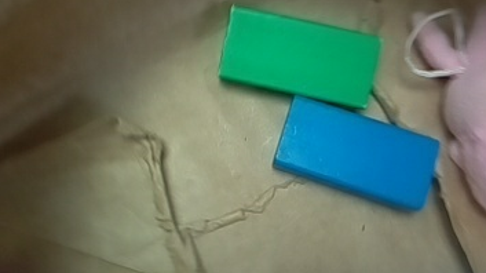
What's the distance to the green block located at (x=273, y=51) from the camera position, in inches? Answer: Roughly 7.1 in.
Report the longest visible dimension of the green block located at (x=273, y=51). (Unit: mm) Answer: Roughly 61 mm.
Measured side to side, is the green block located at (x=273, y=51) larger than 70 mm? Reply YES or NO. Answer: NO.
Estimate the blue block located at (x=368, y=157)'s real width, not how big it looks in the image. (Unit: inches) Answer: Roughly 1.2 in.
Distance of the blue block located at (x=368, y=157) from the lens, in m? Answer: Roughly 0.178 m.
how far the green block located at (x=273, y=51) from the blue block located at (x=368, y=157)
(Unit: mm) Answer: Roughly 56 mm.
